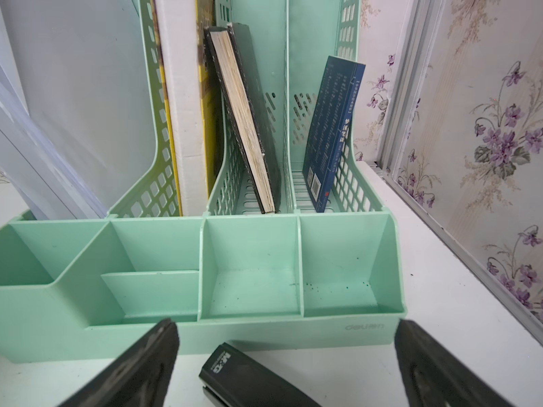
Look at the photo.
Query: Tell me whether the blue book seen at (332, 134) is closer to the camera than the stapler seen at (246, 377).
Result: Nope
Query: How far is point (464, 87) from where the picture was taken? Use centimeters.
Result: About 33.3 cm.
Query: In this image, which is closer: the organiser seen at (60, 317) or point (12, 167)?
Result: It looks like the organiser seen at (60, 317) is nearer.
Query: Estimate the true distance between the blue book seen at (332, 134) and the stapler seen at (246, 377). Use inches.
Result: approx 10.5 in
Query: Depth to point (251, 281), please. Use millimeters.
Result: 218 mm from the camera.
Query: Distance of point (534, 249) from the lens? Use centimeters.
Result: 25.6 cm from the camera.
